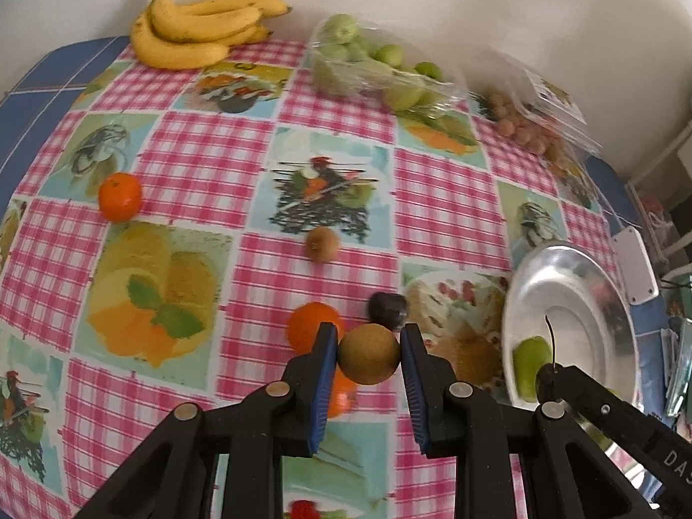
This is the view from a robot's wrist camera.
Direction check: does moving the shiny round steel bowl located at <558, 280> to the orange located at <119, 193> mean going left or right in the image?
left
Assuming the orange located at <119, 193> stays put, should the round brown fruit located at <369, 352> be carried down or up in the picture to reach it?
up
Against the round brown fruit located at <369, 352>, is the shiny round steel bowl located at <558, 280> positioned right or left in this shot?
right
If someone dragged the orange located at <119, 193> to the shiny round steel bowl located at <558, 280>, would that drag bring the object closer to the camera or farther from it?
farther
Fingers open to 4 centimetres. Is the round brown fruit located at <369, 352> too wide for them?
no
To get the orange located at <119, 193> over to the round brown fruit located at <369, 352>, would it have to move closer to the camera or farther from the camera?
closer
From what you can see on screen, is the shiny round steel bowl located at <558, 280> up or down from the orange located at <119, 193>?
down
